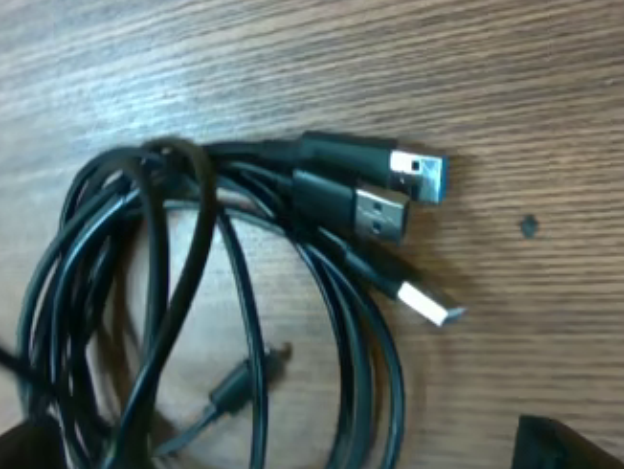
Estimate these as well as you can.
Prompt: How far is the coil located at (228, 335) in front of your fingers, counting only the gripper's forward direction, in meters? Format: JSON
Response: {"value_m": 0.079}

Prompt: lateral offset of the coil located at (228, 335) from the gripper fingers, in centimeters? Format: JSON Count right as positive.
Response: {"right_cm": -2.1}

